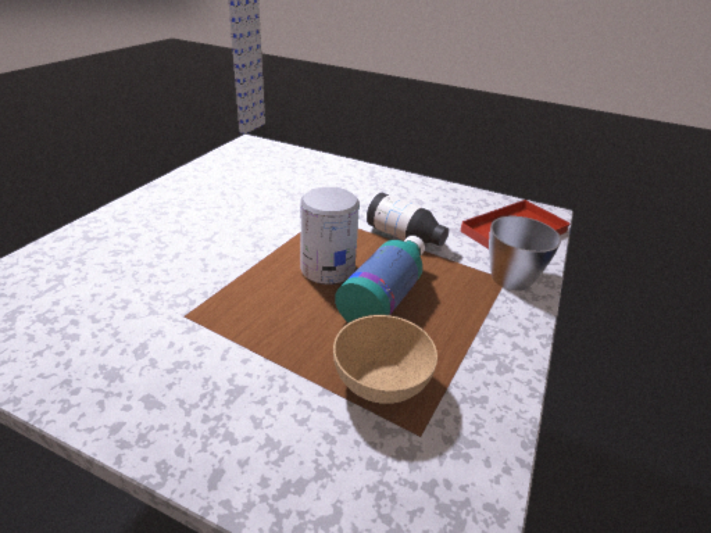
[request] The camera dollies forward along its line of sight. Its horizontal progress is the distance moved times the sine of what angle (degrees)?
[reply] 55
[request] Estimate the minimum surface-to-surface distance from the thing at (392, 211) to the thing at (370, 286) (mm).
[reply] 31
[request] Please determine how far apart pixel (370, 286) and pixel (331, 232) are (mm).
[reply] 93
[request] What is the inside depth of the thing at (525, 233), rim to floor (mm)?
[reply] 69
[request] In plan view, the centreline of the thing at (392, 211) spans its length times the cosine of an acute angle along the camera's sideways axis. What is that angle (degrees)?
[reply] 38
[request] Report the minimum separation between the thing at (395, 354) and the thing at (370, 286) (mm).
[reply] 12
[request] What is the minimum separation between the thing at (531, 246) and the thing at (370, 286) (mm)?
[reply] 85
